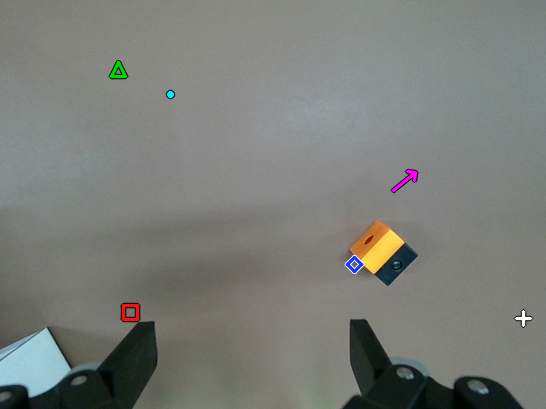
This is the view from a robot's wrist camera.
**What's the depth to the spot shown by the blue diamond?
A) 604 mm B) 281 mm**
A) 604 mm

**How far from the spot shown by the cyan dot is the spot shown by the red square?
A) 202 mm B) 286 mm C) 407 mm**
C) 407 mm

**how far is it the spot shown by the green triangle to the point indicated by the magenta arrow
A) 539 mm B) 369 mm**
A) 539 mm

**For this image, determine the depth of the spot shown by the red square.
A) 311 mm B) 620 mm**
B) 620 mm

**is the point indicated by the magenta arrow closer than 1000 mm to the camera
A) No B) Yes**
B) Yes

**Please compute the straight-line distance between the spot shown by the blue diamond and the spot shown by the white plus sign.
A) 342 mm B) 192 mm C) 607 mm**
A) 342 mm

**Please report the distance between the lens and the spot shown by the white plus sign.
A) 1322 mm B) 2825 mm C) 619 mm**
C) 619 mm

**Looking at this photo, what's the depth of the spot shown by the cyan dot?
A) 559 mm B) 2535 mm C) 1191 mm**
A) 559 mm

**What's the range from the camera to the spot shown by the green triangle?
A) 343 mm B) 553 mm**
B) 553 mm

